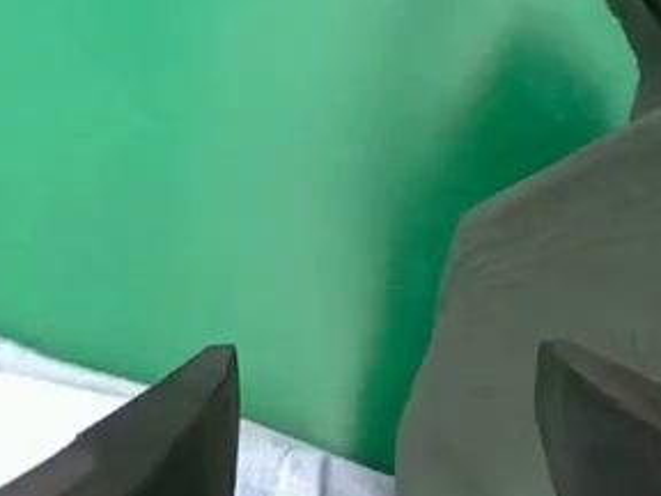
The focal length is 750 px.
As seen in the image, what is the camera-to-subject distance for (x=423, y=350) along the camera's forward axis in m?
0.42

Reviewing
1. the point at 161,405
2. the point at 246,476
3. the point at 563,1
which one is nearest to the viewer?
the point at 161,405

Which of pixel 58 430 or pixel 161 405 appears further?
pixel 58 430

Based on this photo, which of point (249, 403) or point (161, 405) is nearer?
point (161, 405)

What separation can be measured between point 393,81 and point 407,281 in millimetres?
120

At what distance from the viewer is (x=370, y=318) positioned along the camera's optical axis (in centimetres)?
42.2

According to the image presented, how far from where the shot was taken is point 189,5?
1.437 ft

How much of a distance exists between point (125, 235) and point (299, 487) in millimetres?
170

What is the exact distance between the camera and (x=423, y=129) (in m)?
0.45

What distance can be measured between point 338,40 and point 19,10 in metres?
0.18

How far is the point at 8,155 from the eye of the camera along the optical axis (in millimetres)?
403

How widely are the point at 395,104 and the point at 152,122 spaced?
0.14 meters

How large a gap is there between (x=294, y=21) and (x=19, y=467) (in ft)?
0.94

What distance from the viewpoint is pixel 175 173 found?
1.384 ft

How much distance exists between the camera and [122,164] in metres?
0.41

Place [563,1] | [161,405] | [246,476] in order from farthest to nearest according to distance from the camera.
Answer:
[563,1]
[246,476]
[161,405]

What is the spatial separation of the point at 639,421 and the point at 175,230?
0.36 meters

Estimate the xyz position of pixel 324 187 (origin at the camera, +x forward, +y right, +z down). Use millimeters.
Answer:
(433, -4, -35)

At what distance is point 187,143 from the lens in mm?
426

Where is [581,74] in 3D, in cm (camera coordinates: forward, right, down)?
(46.0, 15.3, -10.6)

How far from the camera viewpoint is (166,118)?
16.74 inches

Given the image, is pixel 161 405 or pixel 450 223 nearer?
pixel 161 405

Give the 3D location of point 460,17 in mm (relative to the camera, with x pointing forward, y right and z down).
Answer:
(459, 79, -141)
